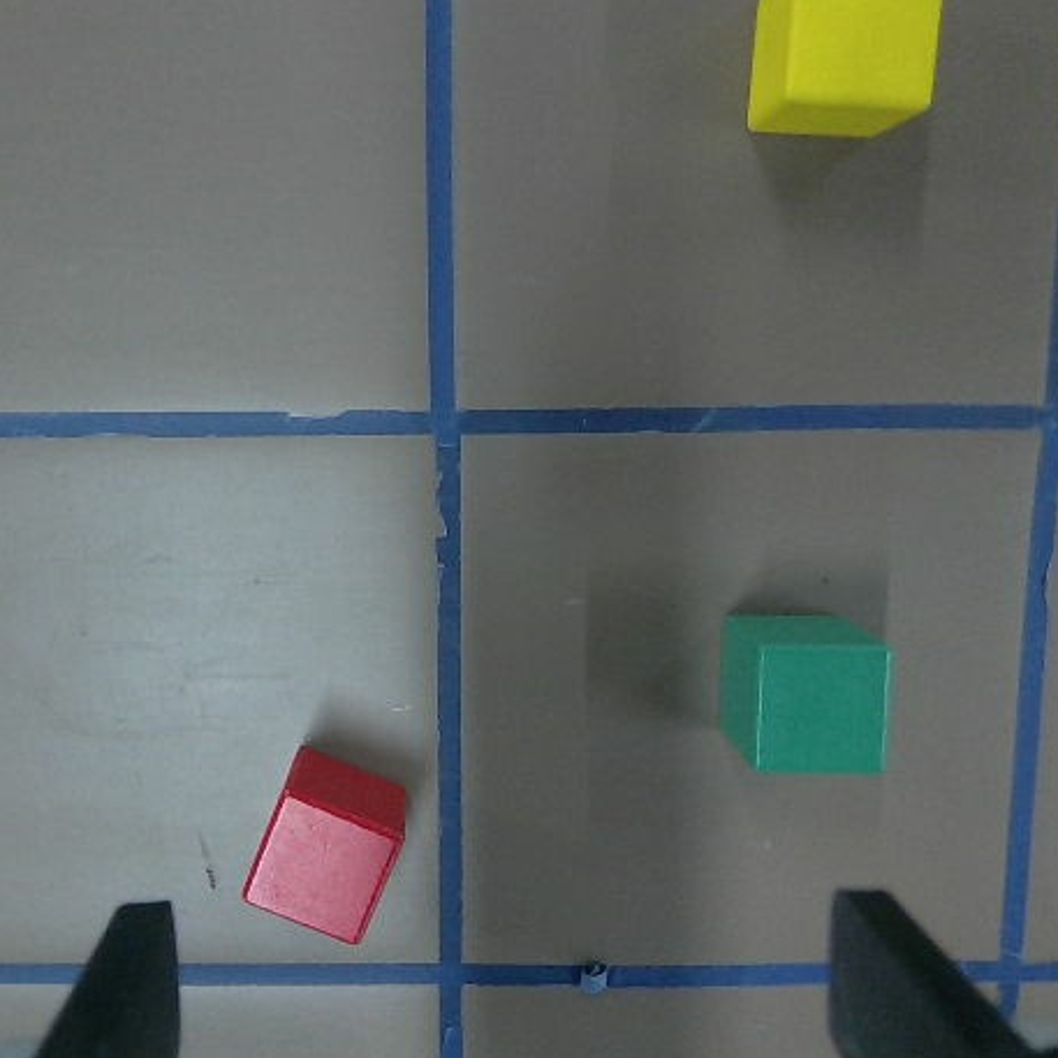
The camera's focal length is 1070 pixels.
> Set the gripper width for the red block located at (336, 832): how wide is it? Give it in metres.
approximately 0.049 metres
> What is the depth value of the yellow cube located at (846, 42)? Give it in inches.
approximately 14.2 inches
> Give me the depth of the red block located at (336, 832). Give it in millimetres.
approximately 406 millimetres
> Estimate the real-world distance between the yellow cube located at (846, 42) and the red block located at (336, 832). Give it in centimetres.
approximately 33.1 centimetres
